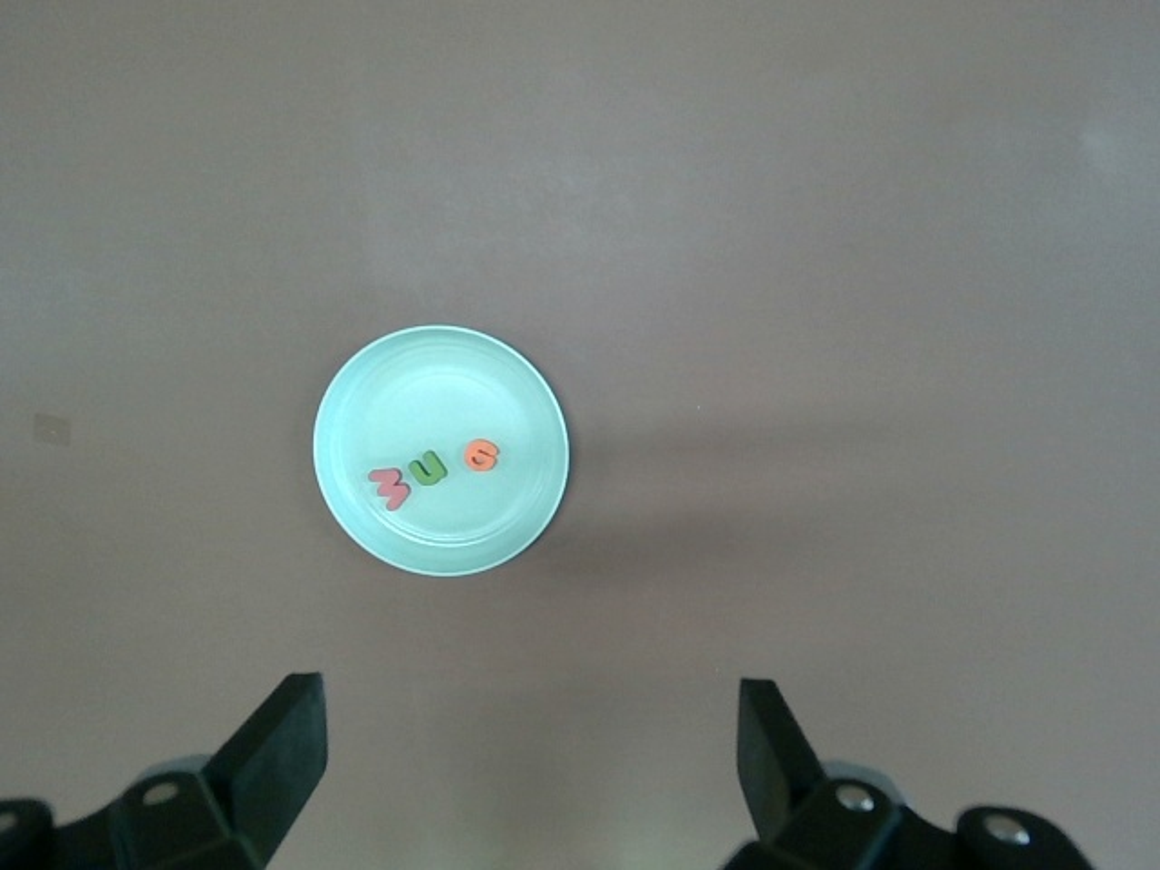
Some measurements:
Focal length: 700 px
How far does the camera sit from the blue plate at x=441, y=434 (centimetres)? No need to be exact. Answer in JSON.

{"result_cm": 56}

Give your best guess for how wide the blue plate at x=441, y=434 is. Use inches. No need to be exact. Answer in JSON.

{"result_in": 8}

